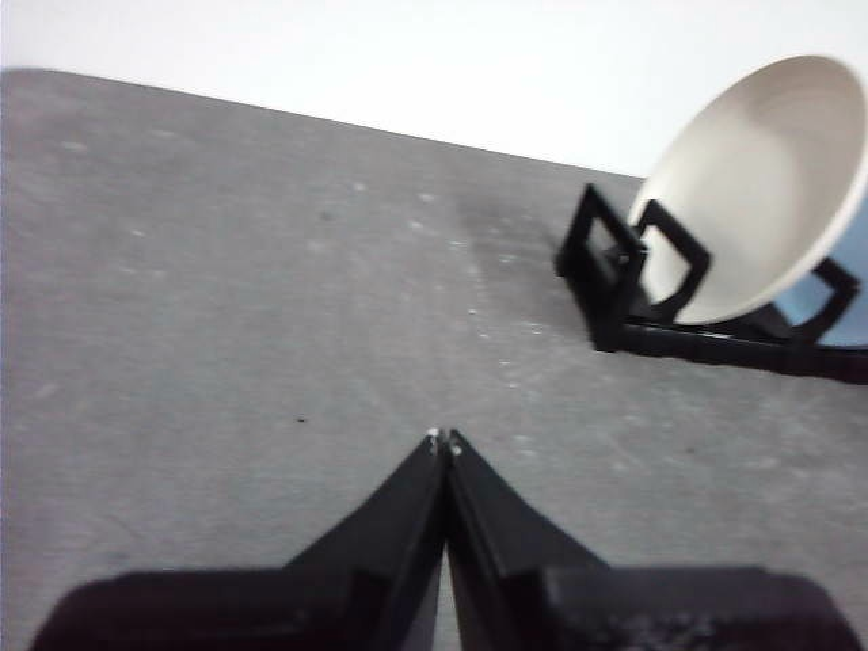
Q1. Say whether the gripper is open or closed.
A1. Closed, or nearly so

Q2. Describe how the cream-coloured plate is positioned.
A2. The cream-coloured plate is propped up at a tilt in a black rack.

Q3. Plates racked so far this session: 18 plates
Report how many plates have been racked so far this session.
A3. 18 plates

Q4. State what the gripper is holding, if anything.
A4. The gripper isn't holding anything.

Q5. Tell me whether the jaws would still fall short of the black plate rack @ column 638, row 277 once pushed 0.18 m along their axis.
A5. yes

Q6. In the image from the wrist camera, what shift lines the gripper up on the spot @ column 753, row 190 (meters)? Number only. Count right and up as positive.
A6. (0.229, 0.006)

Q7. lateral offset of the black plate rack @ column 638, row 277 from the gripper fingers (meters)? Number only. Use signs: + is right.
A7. 0.129

